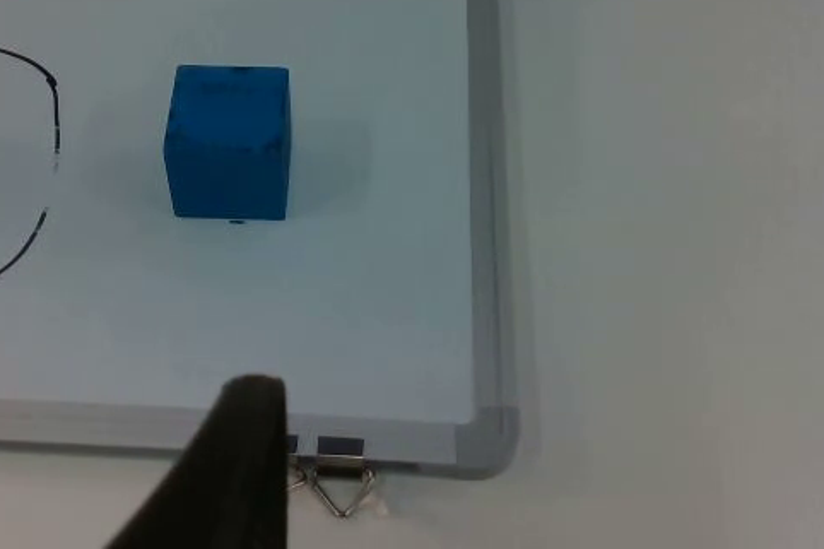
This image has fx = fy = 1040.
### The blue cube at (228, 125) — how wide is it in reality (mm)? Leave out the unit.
51

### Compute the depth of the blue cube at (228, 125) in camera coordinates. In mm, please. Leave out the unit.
430

